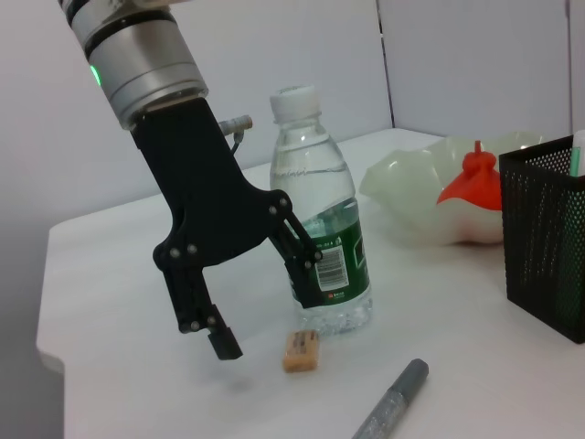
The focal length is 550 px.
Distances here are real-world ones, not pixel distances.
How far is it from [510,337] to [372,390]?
100 millimetres

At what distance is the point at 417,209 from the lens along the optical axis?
58.3cm

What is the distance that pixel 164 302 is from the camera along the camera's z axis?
1.675 ft

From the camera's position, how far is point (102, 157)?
845 mm

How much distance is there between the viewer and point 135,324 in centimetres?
48.2

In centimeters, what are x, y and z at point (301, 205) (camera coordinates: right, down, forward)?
(0.2, -1.1, 37.4)

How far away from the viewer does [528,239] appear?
361 millimetres

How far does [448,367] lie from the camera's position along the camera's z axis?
1.141 ft

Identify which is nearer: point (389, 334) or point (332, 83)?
point (389, 334)

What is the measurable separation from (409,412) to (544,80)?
0.486 meters

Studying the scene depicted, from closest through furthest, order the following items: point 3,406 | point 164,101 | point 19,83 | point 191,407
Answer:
1. point 164,101
2. point 191,407
3. point 19,83
4. point 3,406

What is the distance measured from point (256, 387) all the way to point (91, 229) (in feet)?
1.612

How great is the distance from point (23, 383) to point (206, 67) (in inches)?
22.94

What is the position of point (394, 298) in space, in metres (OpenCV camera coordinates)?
(0.076, 0.062, 0.438)

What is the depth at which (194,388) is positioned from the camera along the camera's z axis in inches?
14.89

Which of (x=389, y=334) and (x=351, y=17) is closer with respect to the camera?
(x=389, y=334)

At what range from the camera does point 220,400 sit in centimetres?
36.0

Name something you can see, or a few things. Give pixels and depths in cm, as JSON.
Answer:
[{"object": "bottle", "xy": [320, 248], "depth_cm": 37.9}, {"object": "eraser", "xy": [301, 351], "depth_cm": 37.4}]
